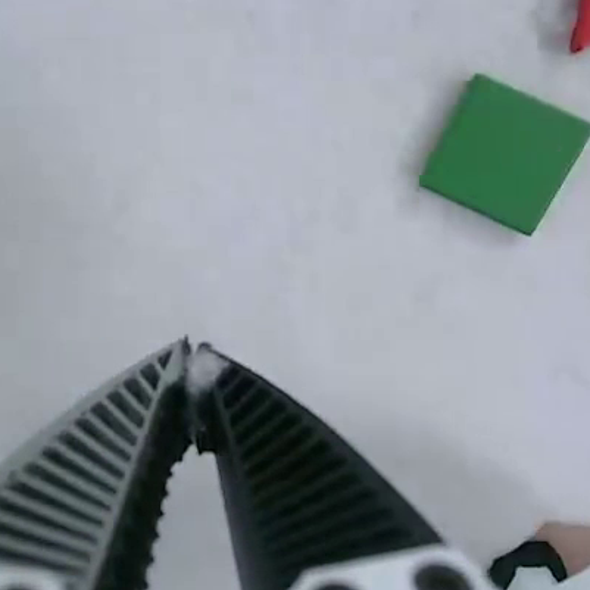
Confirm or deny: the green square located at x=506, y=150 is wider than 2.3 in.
No.

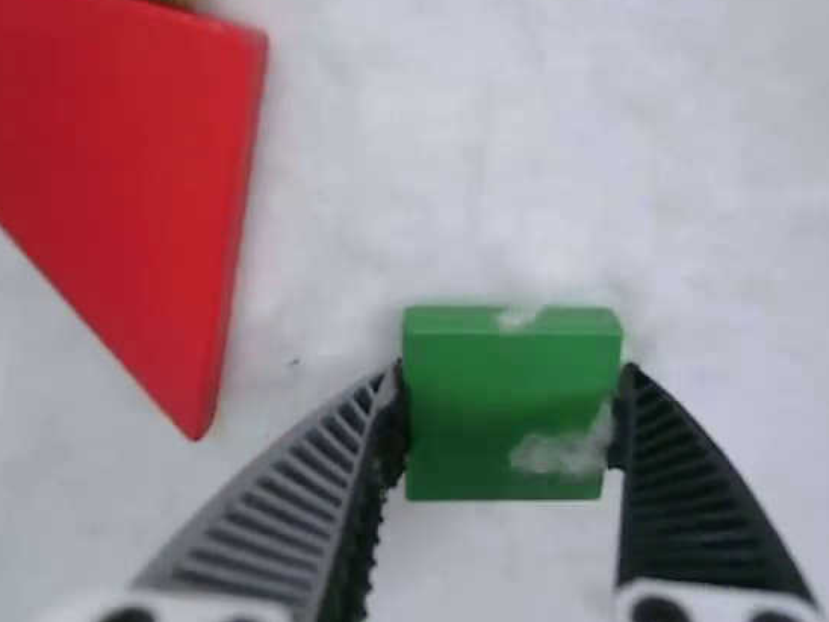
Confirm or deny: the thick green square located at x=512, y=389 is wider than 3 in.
No.

